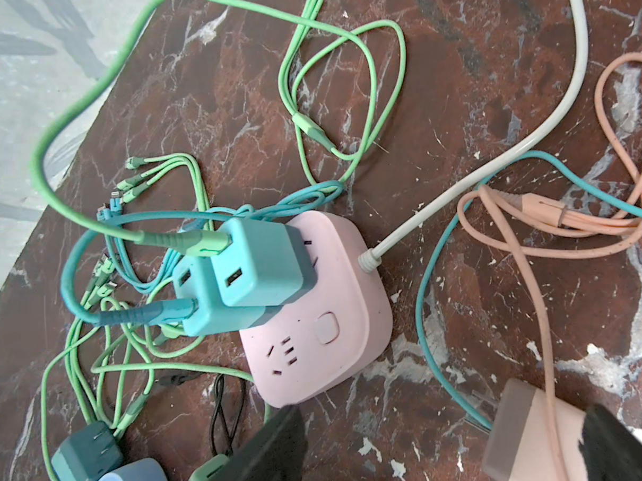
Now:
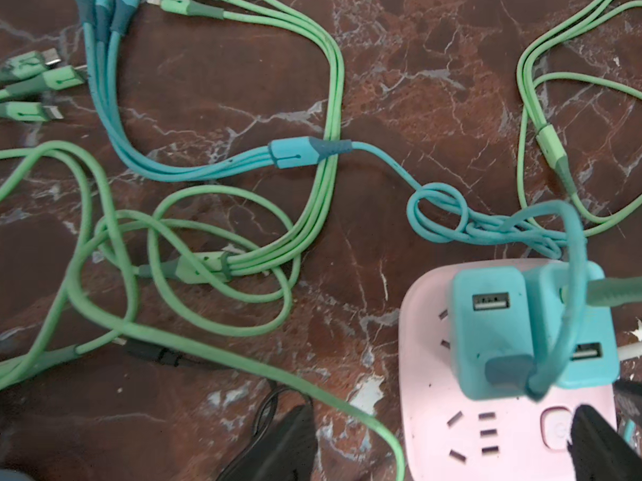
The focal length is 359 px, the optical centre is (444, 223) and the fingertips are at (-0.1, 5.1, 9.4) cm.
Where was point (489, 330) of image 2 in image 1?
[186, 294]
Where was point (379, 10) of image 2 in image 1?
[206, 116]
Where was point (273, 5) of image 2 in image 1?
[162, 160]
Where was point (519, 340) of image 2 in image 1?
[196, 292]
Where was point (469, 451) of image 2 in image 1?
[281, 366]
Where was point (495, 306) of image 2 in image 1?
[188, 278]
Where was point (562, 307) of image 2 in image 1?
[218, 257]
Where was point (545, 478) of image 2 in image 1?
[325, 364]
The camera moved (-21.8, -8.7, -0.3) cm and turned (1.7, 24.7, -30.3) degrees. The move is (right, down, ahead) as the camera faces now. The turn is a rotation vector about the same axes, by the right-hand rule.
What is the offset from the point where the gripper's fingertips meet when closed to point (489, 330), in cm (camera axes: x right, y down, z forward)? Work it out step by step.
Same point in image 1: (186, 294)
Lens distortion: small
Corrected for the turn = (186, 294) rotated by (-1.7, -24.7, 30.3) degrees = (-187, 64)
Shift in x = -187 - 489 = -676 px
Pixels from centre = -187 - 444 = -631 px
Depth = (focal length * move right - pixels from centre * move ahead) / shift = (359 * (-21.8) - (-631) * (-0.3)) / (-676) = (-7826.2 - 189.3) / (-676) = -8015.5 / (-676) = 11.9 cm
Right of the camera ≈ 1.5 cm
Down from the camera ≈ 3.3 cm
Offset = (right, down, depth) - fingertips = (1.5, 3.3, 11.9) - (-0.1, 5.1, 9.4) = (1.6, -1.8, 2.5) cm
Would the fingertips close on that exact spot? no
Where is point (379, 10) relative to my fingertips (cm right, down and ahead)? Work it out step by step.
Same point in image 1: (206, 116)
Lens distortion: small
Corrected for the turn = (206, 116) rotated by (-1.7, -24.7, 30.3) degrees = (41, -124)
Shift in x = 41 - 379 = -338 px
Pixels from centre = 41 - 444 = -403 px
Depth = (focal length * move right - pixels from centre * move ahead) / shift = (359 * (-21.8) - (-403) * (-0.3)) / (-338) = (-7826.2 - 120.9) / (-338) = -7947.1 / (-338) = 23.5 cm
Right of the camera ≈ -4.3 cm
Down from the camera ≈ -13.0 cm
Offset = (right, down, depth) - fingertips = (-4.3, -13.0, 23.5) - (-0.1, 5.1, 9.4) = (-4.2, -18.1, 14.1) cm
Would the fingertips close on that exact spot? no
